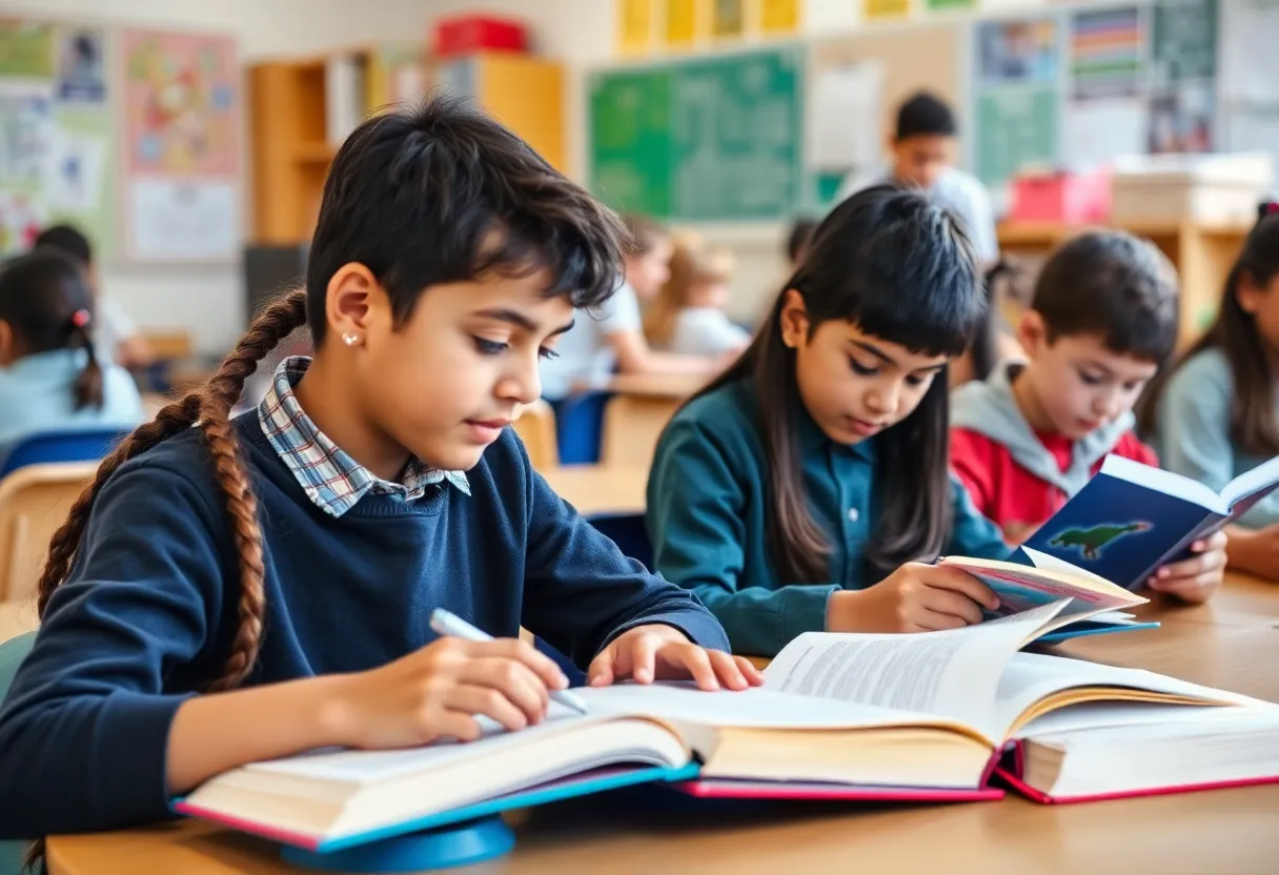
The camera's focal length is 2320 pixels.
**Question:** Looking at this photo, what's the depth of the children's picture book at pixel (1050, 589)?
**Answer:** The children's picture book at pixel (1050, 589) sits about 169.7cm away.

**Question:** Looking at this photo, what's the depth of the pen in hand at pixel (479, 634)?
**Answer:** The pen in hand at pixel (479, 634) sits about 142.4cm away.

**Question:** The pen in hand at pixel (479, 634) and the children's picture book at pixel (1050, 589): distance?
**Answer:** About 48.5cm apart.

